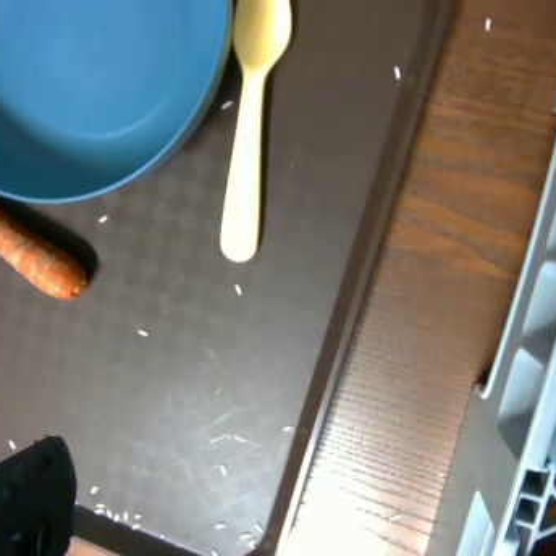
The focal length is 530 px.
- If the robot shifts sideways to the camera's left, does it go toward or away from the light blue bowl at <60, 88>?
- toward
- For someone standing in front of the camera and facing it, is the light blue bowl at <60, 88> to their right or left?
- right
